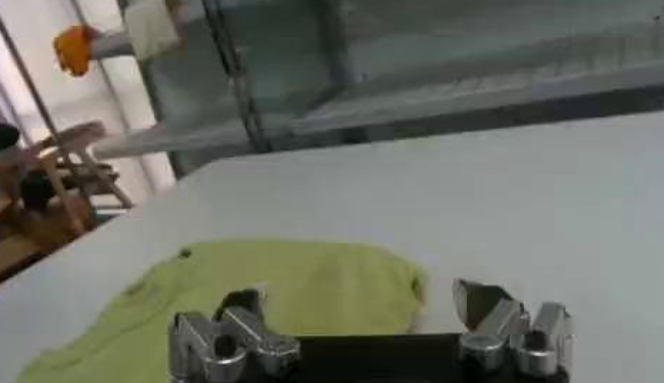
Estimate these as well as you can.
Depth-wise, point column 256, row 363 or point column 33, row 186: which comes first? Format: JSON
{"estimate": "point column 256, row 363"}
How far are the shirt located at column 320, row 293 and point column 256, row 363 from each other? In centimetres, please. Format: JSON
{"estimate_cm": 18.4}
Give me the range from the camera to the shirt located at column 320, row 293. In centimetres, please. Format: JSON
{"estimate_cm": 32.2}
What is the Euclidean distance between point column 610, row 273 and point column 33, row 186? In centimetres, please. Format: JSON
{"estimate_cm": 283.8}
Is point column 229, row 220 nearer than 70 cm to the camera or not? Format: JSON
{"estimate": true}
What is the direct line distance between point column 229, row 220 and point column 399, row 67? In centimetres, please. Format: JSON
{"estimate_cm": 103.3}
